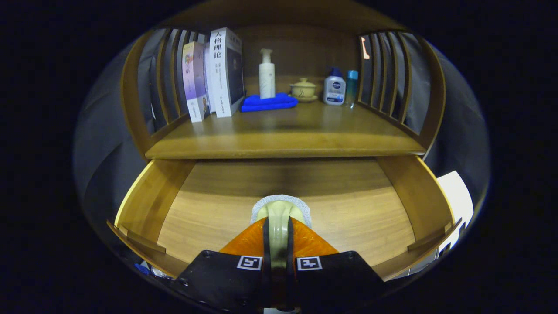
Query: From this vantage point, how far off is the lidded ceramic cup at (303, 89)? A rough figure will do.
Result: It's roughly 0.34 m from the lens.
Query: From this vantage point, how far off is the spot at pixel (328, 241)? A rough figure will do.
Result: It's roughly 0.18 m from the lens.
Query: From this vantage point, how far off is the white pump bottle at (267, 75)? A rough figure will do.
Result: It's roughly 0.30 m from the lens.
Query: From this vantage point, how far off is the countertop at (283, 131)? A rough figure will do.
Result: It's roughly 0.22 m from the lens.
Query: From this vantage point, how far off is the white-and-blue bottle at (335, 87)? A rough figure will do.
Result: It's roughly 0.32 m from the lens.
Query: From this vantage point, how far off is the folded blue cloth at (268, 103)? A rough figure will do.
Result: It's roughly 0.31 m from the lens.
